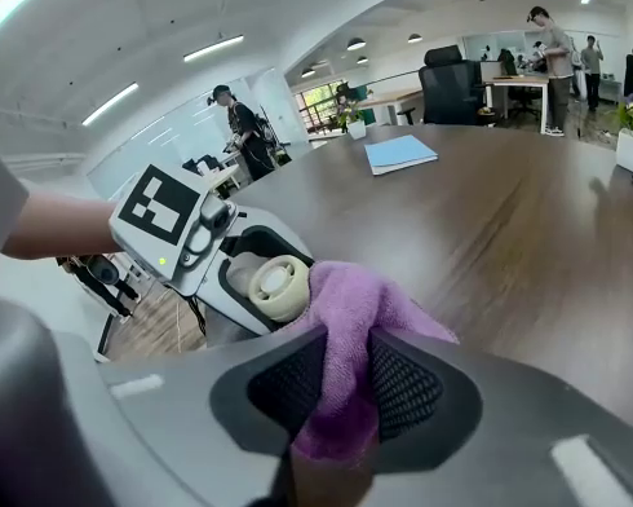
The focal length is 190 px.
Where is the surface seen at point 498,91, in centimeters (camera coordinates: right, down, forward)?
(275.4, -251.8, 158.7)

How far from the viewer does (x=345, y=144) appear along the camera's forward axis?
0.677 metres

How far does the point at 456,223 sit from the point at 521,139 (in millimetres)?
373

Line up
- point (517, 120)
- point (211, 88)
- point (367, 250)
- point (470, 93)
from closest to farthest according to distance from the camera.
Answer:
point (367, 250), point (470, 93), point (517, 120), point (211, 88)

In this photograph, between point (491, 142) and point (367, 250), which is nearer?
point (367, 250)

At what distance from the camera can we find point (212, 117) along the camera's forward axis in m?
3.836

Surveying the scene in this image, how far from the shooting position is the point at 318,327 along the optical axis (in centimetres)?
10.2

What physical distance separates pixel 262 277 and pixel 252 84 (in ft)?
19.710

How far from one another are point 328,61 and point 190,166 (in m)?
4.788

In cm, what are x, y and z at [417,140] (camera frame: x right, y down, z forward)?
(26.6, -30.4, 42.3)

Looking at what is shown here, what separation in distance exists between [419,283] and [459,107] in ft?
5.959

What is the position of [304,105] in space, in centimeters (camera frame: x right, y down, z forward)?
(-50.6, -424.1, 476.7)

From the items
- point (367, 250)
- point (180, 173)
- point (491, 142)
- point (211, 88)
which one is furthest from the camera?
point (211, 88)

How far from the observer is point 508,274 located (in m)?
0.133

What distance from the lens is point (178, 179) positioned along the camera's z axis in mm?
146

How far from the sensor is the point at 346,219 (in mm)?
315

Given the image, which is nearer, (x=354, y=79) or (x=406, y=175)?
(x=406, y=175)

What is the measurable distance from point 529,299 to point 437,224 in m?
0.140

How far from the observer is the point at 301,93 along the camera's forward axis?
4561mm

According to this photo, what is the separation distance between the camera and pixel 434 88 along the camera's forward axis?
113.6 cm

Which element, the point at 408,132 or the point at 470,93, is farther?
the point at 470,93

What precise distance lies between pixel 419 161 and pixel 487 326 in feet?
1.165

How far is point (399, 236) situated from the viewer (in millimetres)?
236
